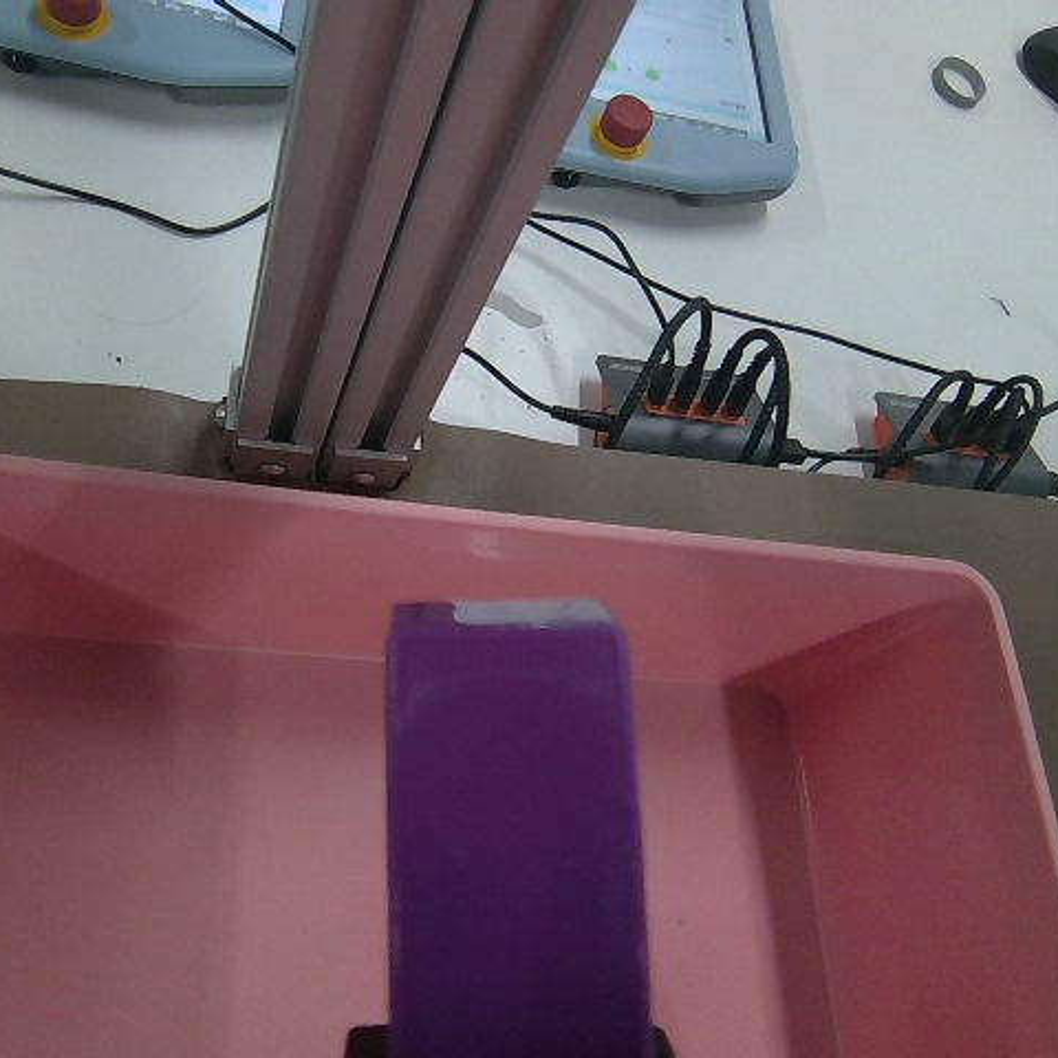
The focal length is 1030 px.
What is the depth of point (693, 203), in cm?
64.6
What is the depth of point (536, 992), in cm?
11.9
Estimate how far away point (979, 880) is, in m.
0.293
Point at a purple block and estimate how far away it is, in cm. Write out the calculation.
Position in the image: (519, 959)
Opposite edges: (388, 831), (637, 828)
Size in pixels = √((637 - 388)² + (831 - 828)²) = 249 px
Actual size ≈ 2.9 cm
Distance from the camera = focal length × actual size / size in pixels = 1030 × 2.9 / 249 = 12.0 cm
